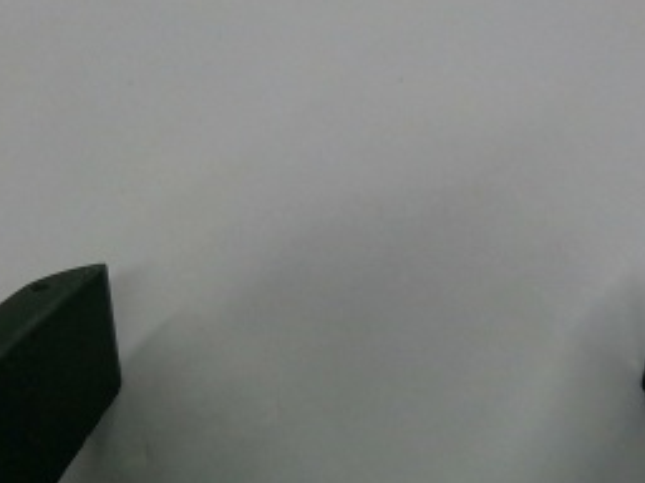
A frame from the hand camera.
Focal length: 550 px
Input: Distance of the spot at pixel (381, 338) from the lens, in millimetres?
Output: Approx. 102 mm.
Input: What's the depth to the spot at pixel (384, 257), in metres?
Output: Approx. 0.110 m.
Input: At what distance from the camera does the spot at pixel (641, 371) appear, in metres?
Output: Approx. 0.098 m.
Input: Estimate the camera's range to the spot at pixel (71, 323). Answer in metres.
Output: Approx. 0.071 m.
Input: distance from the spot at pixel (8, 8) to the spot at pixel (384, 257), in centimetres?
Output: Approx. 12.1 cm.
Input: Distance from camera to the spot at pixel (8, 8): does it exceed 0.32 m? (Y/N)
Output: N.
